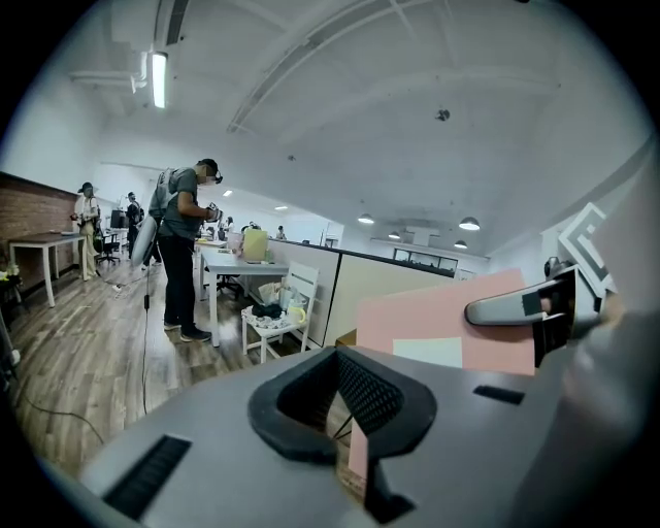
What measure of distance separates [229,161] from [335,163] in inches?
105.33

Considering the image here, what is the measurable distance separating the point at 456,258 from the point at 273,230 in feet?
23.725

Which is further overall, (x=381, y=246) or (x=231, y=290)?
(x=381, y=246)

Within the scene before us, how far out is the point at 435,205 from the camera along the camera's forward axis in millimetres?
4274

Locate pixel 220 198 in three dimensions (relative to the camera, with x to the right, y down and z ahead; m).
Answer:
(-4.182, -2.577, 4.796)

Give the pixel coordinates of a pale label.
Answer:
(428, 352)

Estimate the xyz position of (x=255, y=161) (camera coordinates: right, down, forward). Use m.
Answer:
(-1.923, -2.649, 3.209)

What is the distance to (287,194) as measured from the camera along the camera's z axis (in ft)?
13.584

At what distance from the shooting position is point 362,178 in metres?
4.191

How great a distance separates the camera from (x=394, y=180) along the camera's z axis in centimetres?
384.1

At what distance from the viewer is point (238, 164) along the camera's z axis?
301.1 centimetres

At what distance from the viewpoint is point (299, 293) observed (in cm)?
122.1

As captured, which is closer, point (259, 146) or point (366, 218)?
point (259, 146)

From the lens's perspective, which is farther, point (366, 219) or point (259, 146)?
point (366, 219)

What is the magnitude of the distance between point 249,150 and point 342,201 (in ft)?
11.287

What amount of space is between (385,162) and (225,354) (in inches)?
176.10

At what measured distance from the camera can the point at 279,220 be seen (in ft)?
18.347

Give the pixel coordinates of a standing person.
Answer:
[188,249]

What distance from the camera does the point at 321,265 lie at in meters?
1.328
